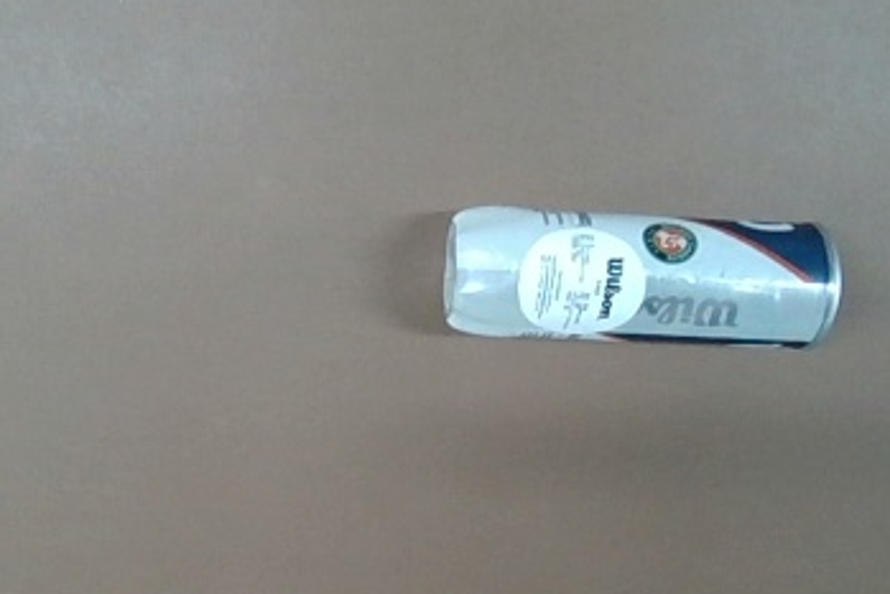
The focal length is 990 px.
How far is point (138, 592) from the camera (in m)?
0.663
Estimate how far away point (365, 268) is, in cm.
61.8
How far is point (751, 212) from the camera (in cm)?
60.7
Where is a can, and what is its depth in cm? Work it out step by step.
Location: (541, 274)
Edge pixels: (448, 269), (840, 286)
Size in pixels = √((840 - 448)² + (286 - 269)²) = 392 px
Physical size ≈ 21.8 cm
Distance from the camera = focal length · physical size / size in pixels = 990 · 21.8 / 392 = 55.1 cm
